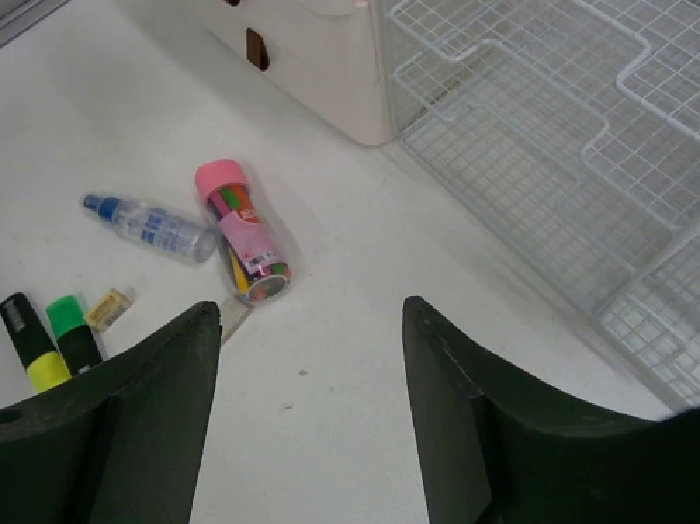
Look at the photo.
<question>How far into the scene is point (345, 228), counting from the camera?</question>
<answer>Roughly 46 centimeters from the viewpoint.</answer>
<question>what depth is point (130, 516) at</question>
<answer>8 centimeters from the camera.</answer>
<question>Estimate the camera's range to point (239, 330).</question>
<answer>Depth: 44 centimeters.</answer>
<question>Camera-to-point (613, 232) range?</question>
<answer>Maybe 43 centimeters.</answer>
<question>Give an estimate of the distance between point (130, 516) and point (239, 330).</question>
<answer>approx 36 centimeters</answer>
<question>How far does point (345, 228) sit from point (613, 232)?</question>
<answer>Somewhere around 21 centimeters.</answer>
